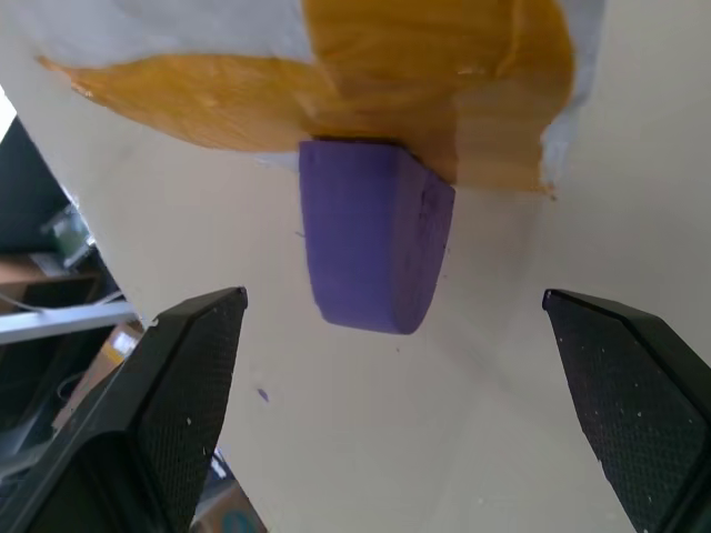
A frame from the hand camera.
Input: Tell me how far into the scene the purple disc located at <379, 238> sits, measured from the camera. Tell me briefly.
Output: It's about 9.2 cm away.
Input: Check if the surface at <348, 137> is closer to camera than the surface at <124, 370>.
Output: No
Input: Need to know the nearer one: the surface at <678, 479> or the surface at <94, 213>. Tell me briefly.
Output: Should be the surface at <678, 479>.
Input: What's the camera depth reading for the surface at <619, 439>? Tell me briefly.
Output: Depth: 7.5 cm.
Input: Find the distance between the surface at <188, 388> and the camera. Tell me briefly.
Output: Close to 7.1 cm.
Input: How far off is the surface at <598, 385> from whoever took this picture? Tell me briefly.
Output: Estimated at 8.2 cm.
